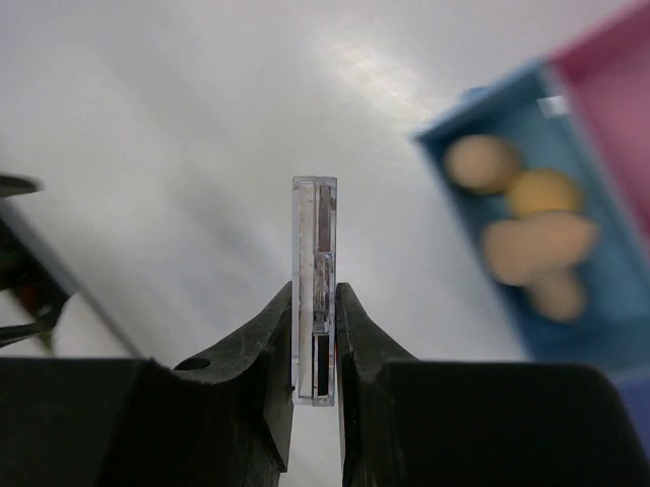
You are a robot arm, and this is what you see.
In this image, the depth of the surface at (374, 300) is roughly thirteen inches.
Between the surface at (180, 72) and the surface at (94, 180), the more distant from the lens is the surface at (94, 180).
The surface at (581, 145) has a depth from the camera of ten inches.
